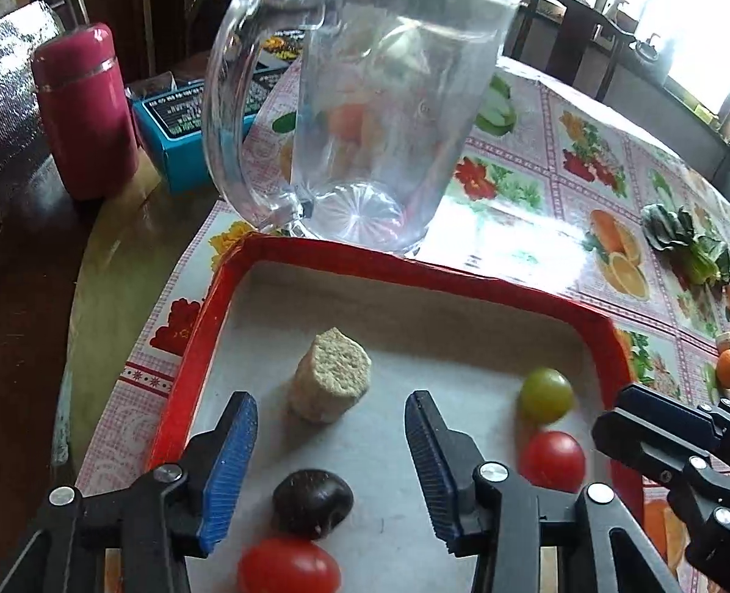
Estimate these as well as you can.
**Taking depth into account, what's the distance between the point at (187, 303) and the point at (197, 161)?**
Approx. 9.4 centimeters

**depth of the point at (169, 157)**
Approx. 18.8 centimeters

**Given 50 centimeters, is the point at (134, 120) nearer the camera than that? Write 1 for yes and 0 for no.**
1

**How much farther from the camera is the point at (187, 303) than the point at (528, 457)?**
Approx. 3.0 centimeters

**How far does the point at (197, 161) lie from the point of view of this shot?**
Approx. 20.3 centimeters

